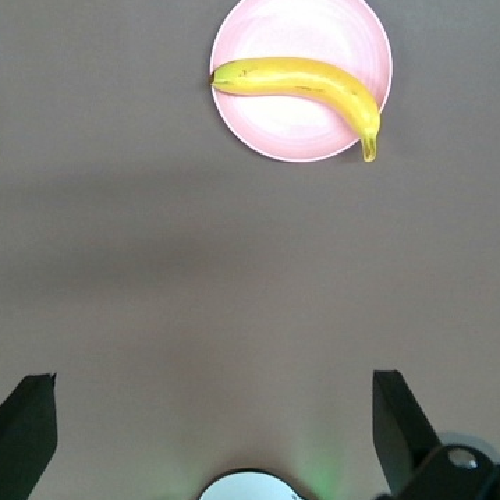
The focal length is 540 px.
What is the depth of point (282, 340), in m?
0.677
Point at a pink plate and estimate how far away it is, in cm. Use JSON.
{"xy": [309, 17], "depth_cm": 59.1}
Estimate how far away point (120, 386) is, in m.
0.692
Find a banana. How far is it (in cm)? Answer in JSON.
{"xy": [272, 75], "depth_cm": 57.0}
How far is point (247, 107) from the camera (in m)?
0.606
